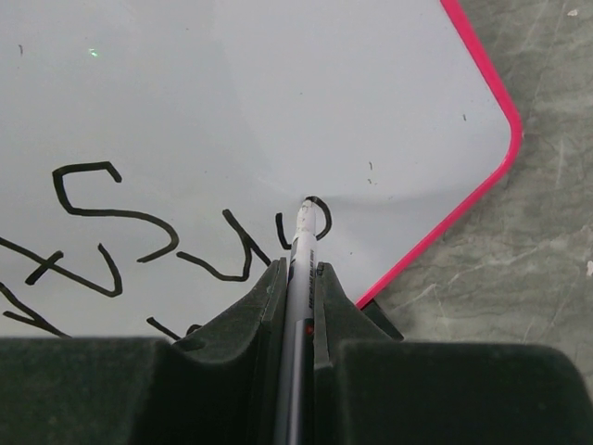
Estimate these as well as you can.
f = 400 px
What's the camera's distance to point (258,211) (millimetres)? 183 millimeters
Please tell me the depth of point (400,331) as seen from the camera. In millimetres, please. 242 millimeters
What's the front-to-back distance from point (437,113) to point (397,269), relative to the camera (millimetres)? 37 millimeters
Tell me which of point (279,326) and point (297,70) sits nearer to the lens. Point (279,326)
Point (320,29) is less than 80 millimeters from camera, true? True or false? False
